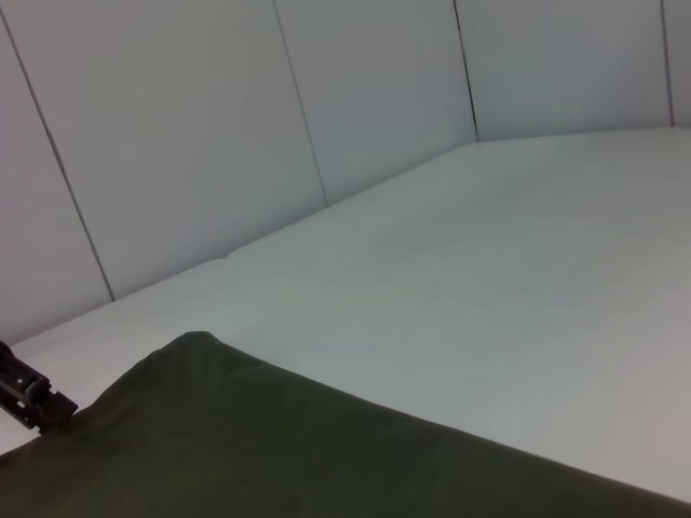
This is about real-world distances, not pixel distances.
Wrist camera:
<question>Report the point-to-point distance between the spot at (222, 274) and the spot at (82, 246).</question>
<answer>~185 millimetres</answer>
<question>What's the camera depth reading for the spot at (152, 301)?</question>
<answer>~840 millimetres</answer>
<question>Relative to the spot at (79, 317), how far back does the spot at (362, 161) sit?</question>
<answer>~312 millimetres</answer>
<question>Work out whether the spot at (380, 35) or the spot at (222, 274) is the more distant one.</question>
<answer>The spot at (380, 35)</answer>
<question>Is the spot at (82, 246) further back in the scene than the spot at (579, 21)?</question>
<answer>No</answer>
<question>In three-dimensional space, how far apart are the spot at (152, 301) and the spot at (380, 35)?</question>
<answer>~628 millimetres</answer>
